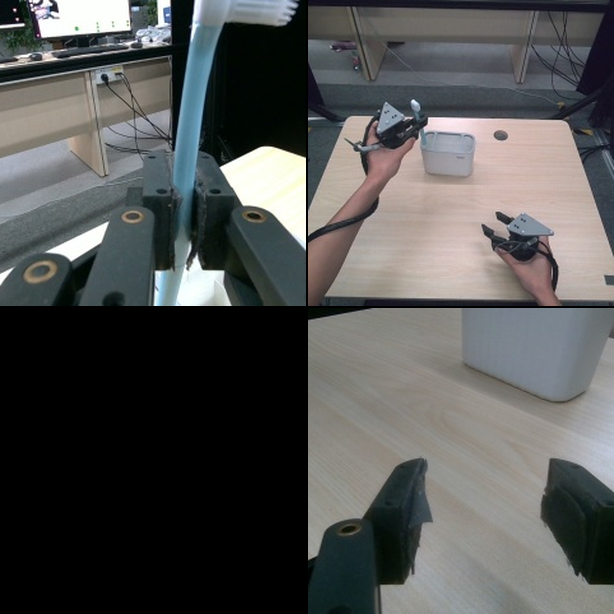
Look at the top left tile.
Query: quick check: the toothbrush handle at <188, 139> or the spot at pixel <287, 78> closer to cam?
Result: I'd say the toothbrush handle at <188, 139>.
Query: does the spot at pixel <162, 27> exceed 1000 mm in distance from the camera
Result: Yes
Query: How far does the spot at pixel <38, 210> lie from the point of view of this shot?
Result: Maybe 160.7 cm.
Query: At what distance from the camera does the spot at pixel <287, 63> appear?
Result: The depth is 107.4 cm.
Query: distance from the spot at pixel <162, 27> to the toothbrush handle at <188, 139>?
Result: Looks like 213.6 cm.
